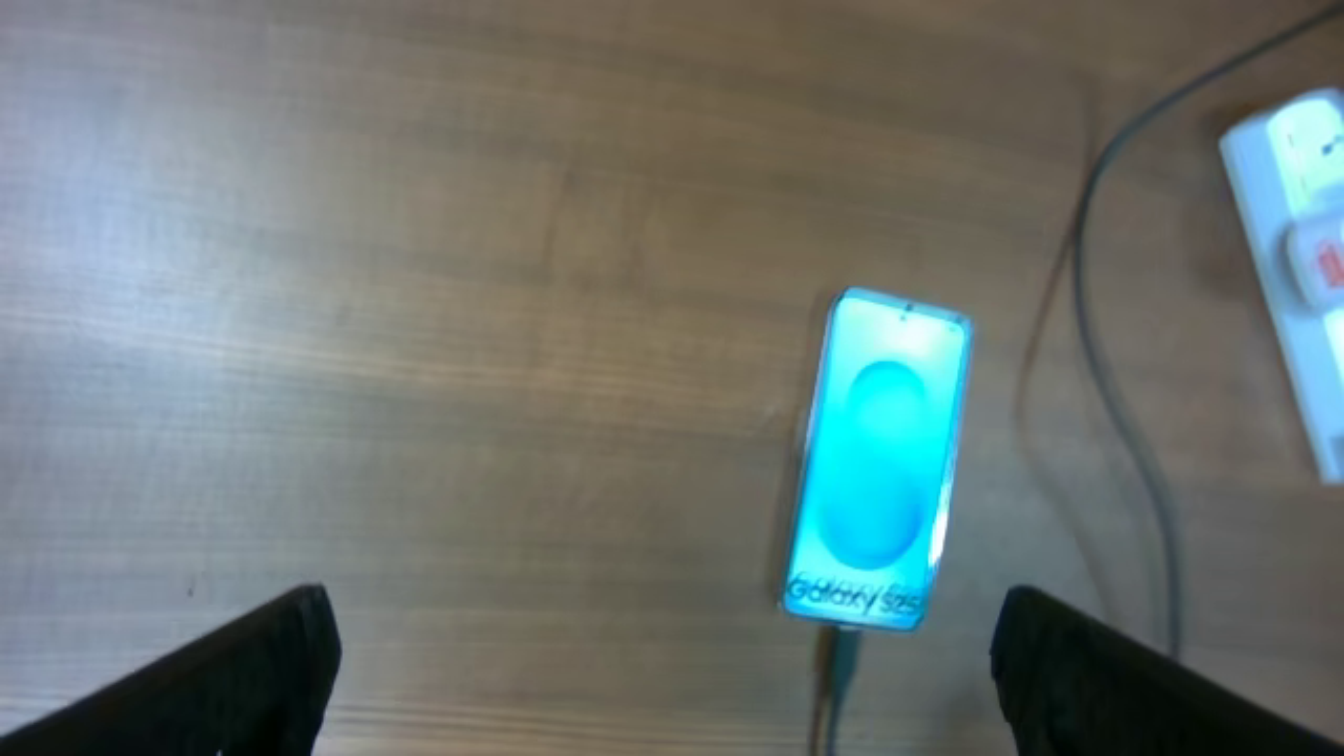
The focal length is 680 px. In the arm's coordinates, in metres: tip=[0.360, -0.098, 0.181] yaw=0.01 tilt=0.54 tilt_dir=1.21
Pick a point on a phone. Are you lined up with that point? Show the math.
Phone: at (885, 423)
Where the gripper would land: (571, 478)
Gap right in the picture ~ 0.139 m
Gap up in the picture ~ 0.025 m
Picture right, in the arm's axes = (cos(yaw), sin(yaw)) = (cos(0.01), sin(0.01)) = (1.000, 0.010)
Picture up, in the arm's axes = (-sin(yaw), cos(yaw)) = (-0.010, 1.000)
Move = gap right * picture right + gap up * picture up = 0.139 * (1.000, 0.010) + 0.025 * (-0.010, 1.000) = (0.139, 0.026) m
Goal = tip + move = (0.360, -0.098) + (0.139, 0.026) = (0.499, -0.072) m
Length of the move = sqrt(0.139**2 + 0.026**2) = 0.141 m
Lined up (within 0.02 m)? 0.141 >= 0.02, so no
